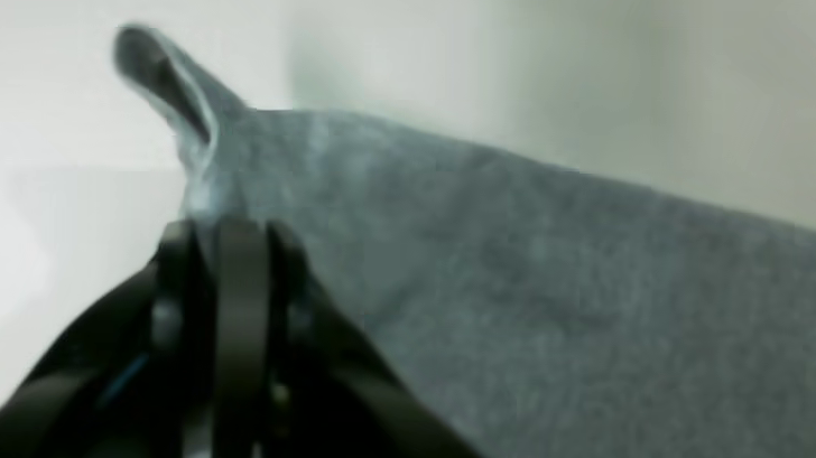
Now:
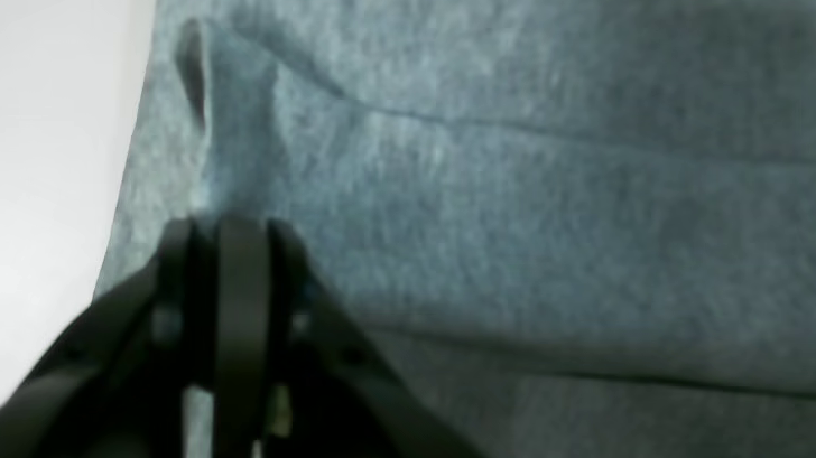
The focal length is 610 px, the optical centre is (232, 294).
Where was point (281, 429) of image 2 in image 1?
on the gripper
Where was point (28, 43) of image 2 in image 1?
out of view
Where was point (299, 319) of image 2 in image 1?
on the gripper
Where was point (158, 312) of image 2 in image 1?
on the gripper
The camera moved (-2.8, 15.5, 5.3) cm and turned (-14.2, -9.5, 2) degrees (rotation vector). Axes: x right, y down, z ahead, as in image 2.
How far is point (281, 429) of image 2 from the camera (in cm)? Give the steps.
In image 1: it moves with the camera, so can't triangulate
Depth by eye: about 10.0 cm
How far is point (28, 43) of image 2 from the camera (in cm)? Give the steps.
In image 1: out of view, so can't triangulate
Depth by eye: about 17.0 cm
